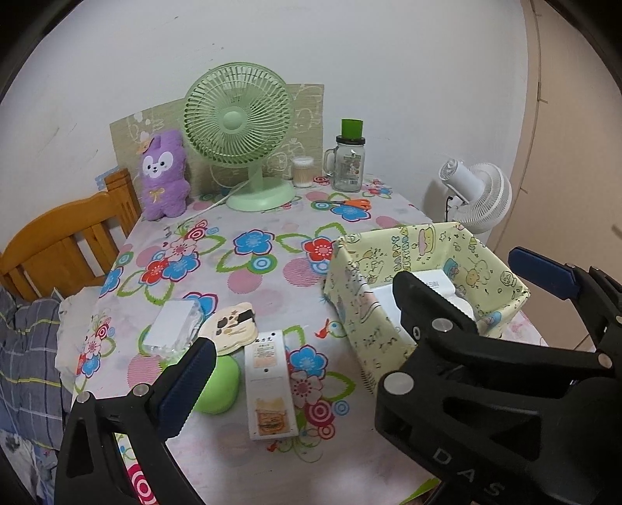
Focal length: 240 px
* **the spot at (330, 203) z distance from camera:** 538 millimeters
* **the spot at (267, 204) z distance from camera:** 515 millimeters
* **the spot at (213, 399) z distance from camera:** 207 millimeters
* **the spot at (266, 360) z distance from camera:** 233 millimeters
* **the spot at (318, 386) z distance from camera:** 231 millimeters
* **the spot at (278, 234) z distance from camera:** 442 millimeters
